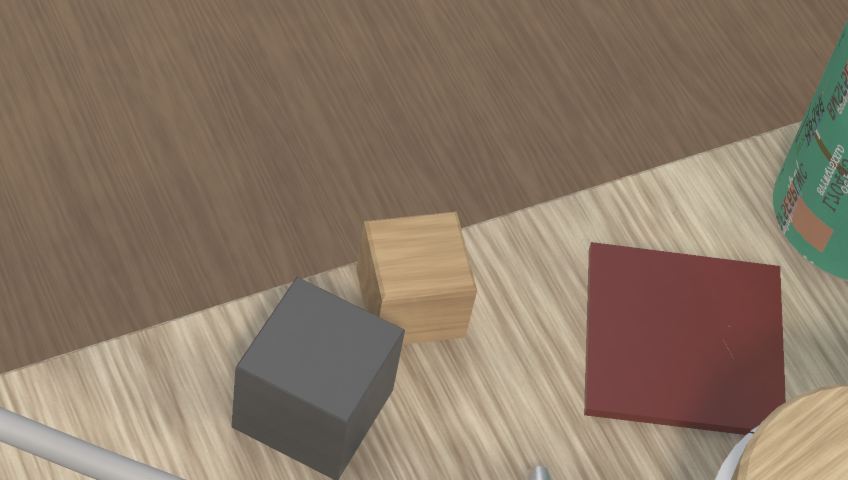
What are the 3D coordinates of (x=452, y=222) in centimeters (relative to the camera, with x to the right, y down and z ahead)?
(1.0, -0.6, 67.1)

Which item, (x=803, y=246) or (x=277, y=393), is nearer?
(x=277, y=393)

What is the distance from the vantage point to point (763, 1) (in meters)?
1.989

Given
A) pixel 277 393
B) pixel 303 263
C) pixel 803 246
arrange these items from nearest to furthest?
pixel 277 393, pixel 803 246, pixel 303 263

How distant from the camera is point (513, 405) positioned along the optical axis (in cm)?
67.0

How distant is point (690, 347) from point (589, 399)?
0.146 feet

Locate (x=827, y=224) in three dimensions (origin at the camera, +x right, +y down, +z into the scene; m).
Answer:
(0.146, -0.006, 0.695)

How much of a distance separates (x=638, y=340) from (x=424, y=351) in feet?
0.252

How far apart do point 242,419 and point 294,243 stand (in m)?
1.109

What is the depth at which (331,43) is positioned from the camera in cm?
189.0

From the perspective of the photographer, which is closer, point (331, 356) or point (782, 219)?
point (331, 356)

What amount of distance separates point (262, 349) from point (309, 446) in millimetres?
38

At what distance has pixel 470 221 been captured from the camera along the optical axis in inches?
70.36

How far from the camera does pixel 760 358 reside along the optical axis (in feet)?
2.257

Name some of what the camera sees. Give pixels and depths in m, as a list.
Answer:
- tile [683, 339]: 0.689 m

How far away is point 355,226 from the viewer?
1769mm

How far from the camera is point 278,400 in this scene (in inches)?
24.52

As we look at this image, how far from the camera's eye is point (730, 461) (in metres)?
0.548
